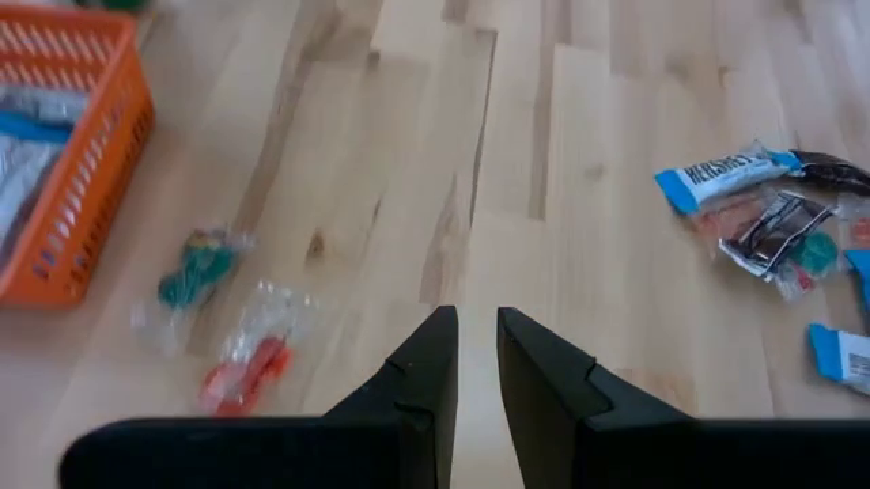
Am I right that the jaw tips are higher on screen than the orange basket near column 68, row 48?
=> no
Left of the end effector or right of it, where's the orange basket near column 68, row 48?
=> left
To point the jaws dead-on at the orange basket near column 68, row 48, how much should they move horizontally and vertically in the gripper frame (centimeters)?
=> left by 20.5 / up by 7.6
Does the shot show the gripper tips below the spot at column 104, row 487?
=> no
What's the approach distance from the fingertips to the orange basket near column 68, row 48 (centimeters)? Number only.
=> 15.4
